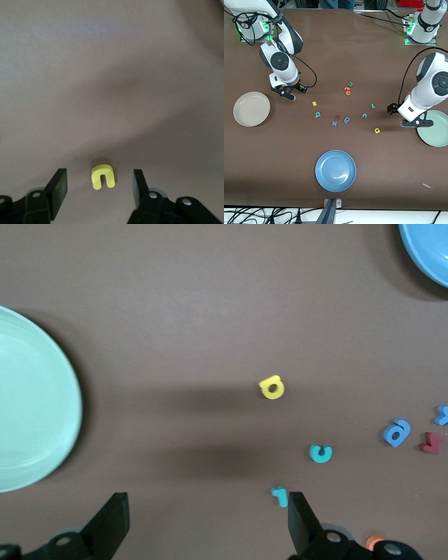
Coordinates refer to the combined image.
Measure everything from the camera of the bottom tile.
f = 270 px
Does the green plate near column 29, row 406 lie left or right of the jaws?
left

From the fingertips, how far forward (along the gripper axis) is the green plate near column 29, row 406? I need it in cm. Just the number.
13

